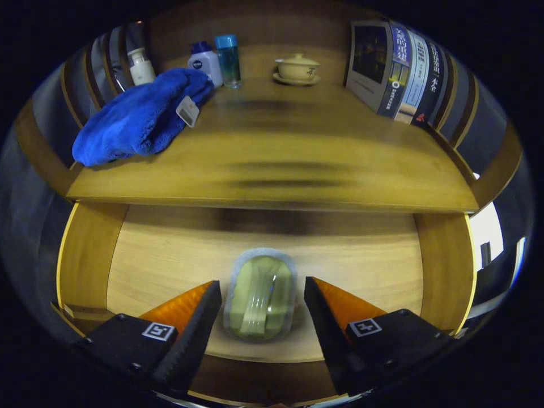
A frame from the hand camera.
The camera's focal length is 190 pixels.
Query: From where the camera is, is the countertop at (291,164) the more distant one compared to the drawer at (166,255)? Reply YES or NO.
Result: NO
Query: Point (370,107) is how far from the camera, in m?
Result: The camera is 0.233 m from point (370,107).
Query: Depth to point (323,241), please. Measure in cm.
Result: Approximately 23.9 cm.
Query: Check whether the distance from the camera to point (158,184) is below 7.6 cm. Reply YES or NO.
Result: NO
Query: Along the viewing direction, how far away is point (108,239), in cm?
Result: Its depth is about 20.7 cm.
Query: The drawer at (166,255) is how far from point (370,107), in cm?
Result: They're about 41.1 cm apart.
